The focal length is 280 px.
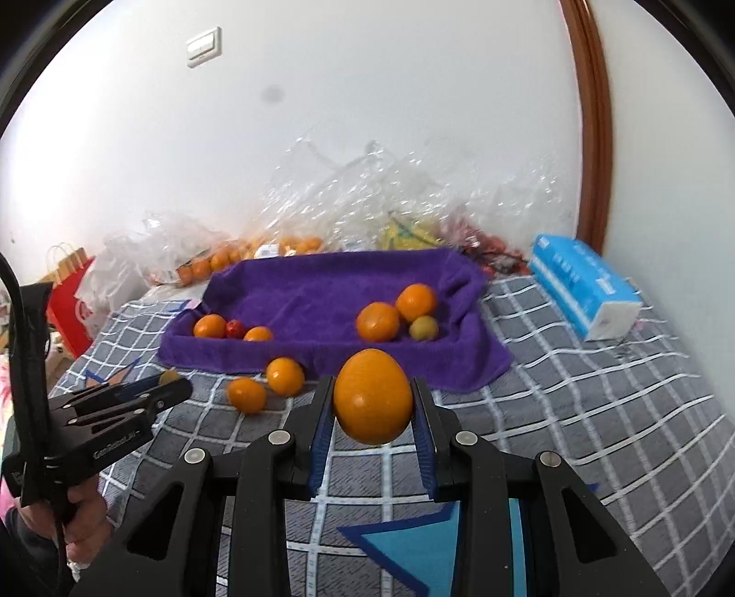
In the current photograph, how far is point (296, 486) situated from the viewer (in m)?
0.064

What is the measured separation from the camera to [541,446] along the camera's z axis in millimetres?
162

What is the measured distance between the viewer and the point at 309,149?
0.383 m

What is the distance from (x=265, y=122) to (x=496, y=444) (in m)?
0.602

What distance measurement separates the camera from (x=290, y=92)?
0.394m

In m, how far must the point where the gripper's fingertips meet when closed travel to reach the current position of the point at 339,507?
0.095

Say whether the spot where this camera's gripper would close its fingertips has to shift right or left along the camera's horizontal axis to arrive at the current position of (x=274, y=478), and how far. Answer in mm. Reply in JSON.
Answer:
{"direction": "left", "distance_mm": 26}

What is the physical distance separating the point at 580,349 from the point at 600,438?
108mm

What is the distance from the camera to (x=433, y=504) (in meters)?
0.147

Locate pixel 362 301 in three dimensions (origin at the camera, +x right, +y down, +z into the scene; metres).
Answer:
(-0.013, -0.014, 0.353)

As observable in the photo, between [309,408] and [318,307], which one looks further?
[318,307]

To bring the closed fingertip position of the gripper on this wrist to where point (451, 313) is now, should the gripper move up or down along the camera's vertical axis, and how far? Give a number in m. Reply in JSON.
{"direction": "up", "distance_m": 0.036}

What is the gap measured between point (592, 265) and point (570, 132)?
37.0 centimetres

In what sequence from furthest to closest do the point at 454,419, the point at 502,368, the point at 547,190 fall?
the point at 547,190
the point at 502,368
the point at 454,419

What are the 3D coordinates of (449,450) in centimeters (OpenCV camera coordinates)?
(2.2, 4.0, 7.3)

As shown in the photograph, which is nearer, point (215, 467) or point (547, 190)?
point (215, 467)

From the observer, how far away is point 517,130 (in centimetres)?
40.9

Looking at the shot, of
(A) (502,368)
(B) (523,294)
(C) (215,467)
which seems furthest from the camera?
(B) (523,294)

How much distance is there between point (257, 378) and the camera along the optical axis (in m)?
0.259

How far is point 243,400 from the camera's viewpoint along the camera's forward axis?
8.39 inches

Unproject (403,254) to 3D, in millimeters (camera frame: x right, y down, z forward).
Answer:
(43, -83, 396)

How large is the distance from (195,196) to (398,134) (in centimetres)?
45.2

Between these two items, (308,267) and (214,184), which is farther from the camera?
(214,184)

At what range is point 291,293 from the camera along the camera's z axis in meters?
0.388

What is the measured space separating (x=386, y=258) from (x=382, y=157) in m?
0.209

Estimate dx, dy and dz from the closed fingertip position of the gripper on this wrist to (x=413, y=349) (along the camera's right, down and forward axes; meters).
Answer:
(0.032, -0.007, 0.099)

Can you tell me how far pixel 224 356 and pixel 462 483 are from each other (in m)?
0.259
